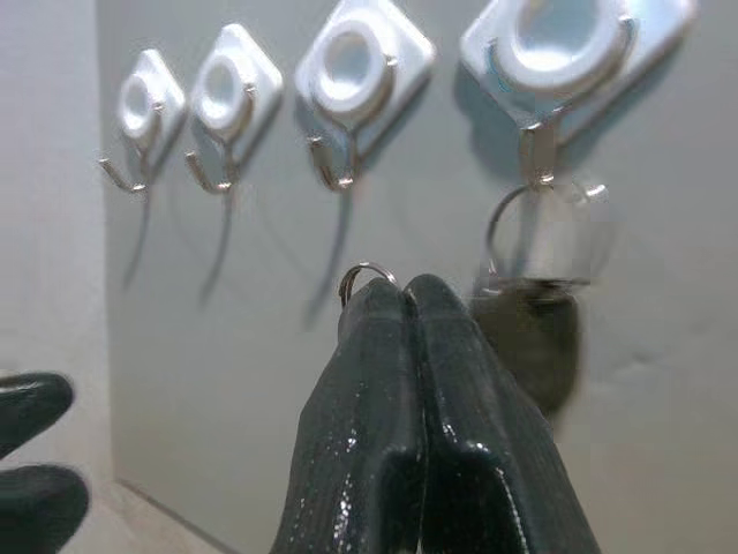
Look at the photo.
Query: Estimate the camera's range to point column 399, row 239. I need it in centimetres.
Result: Somewhere near 16.0cm.
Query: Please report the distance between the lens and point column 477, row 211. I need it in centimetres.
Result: Somewhere near 14.2cm.
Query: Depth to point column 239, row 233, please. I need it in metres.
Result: Its depth is about 0.210m.
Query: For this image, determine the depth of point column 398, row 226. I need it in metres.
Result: The depth is 0.160m.
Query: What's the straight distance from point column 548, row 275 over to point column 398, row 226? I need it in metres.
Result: roughly 0.052m
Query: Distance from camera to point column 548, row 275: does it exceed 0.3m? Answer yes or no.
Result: No.
